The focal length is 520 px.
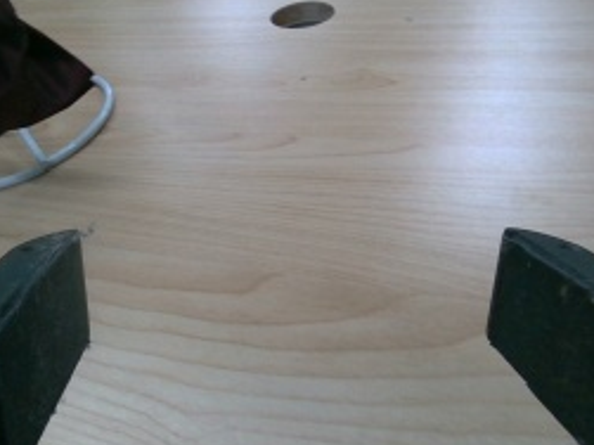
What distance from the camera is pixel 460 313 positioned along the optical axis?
19.5 centimetres

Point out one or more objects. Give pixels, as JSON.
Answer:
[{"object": "bow tie", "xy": [15, 60]}]

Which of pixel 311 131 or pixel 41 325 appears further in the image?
pixel 311 131

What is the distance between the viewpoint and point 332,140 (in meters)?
0.28

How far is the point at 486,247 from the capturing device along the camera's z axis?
21.7cm

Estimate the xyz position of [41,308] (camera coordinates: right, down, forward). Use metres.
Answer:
(-0.039, 0.013, 0.076)

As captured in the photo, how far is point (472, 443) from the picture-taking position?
162 millimetres

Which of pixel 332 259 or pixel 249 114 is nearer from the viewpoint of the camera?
pixel 332 259

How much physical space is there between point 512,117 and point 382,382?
0.17m

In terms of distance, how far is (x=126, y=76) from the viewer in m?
0.36

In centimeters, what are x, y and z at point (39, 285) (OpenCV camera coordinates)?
(-3.9, 1.0, 7.5)

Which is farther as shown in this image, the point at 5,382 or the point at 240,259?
the point at 240,259

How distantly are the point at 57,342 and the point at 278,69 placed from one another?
28.6 centimetres

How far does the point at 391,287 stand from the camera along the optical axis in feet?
0.68

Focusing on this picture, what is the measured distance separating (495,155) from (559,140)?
0.103 ft

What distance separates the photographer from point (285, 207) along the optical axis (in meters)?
0.24

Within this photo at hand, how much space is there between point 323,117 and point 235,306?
0.442ft

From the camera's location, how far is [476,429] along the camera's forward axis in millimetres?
165
